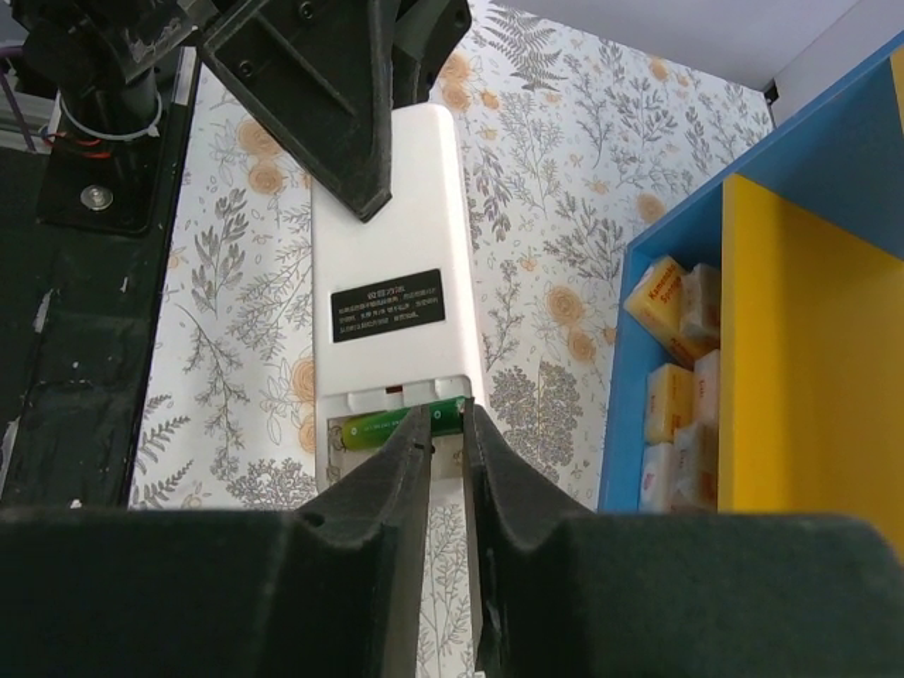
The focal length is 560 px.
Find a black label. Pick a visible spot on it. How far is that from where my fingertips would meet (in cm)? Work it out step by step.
Where the fingertips would meet: at (447, 416), depth ~ 14.9 cm
Black label: at (403, 302), depth ~ 17.0 cm
Ahead = object depth - fingertip depth = 17.0 - 14.9 = 2.1 cm
Right of the fingertips ~ -1.4 cm
Down from the fingertips ~ -3.2 cm
Straight-line distance = sqrt(ahead**2 + right**2 + down**2) = sqrt(2.1**2 + (-1.4)**2 + (-3.2)**2) = 4.1 cm
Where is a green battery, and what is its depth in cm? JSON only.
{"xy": [365, 431], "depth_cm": 16.2}
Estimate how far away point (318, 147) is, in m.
0.184
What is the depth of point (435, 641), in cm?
38.2
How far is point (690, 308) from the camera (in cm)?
49.9
